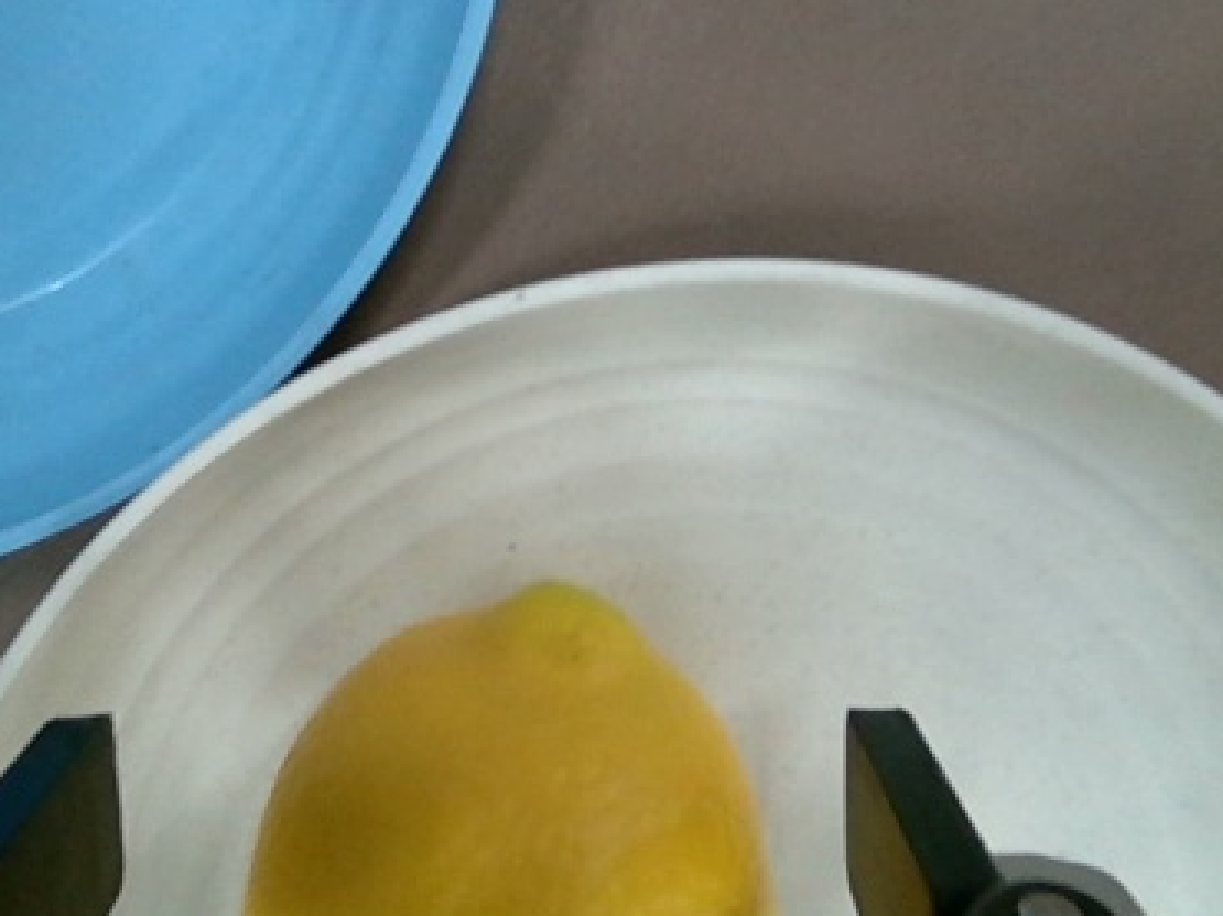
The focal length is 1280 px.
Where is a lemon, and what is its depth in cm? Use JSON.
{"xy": [510, 848], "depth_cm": 14.0}
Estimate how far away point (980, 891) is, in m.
0.113
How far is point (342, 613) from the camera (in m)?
0.182
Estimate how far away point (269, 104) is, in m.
0.175
